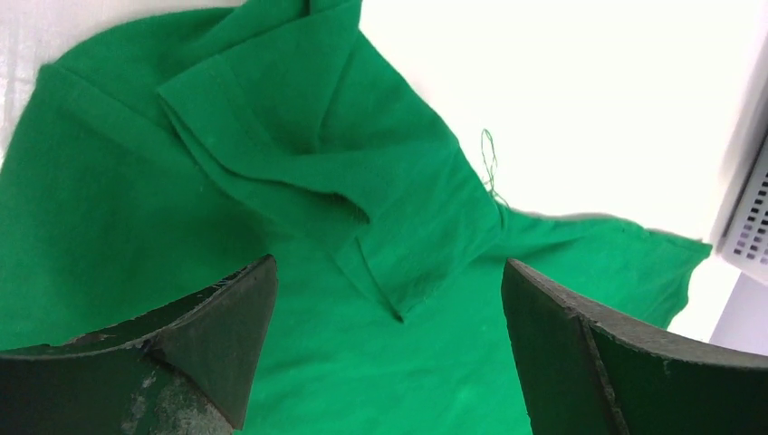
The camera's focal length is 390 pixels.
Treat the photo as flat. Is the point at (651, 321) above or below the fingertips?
The point at (651, 321) appears below the fingertips in the photo.
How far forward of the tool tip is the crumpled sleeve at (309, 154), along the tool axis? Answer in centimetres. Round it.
About 3 cm along the axis.
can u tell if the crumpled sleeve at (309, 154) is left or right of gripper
Hmm, left.
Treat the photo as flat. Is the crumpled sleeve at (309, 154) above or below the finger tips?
The crumpled sleeve at (309, 154) appears above the finger tips in the photo.
